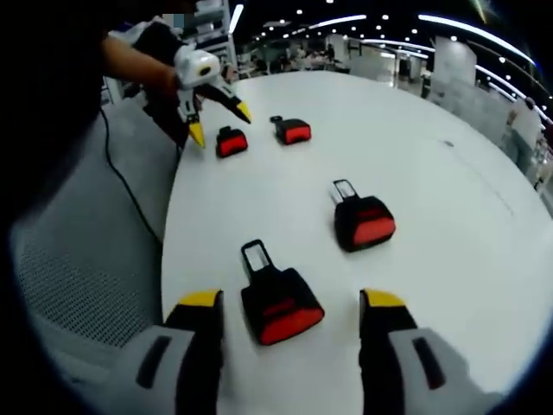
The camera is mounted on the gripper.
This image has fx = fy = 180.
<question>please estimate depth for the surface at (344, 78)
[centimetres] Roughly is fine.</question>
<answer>Close to 95 cm.</answer>
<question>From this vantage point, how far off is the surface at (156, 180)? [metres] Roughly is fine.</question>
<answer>The surface at (156, 180) sits about 0.25 m away.</answer>
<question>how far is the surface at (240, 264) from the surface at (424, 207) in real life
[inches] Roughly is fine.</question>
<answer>I get 9 in.</answer>
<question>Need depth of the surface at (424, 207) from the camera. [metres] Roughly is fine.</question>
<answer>That's 0.18 m.</answer>
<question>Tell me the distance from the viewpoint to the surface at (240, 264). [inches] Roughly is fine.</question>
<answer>6 in from the camera.</answer>
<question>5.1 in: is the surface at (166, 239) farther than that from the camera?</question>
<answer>Yes</answer>
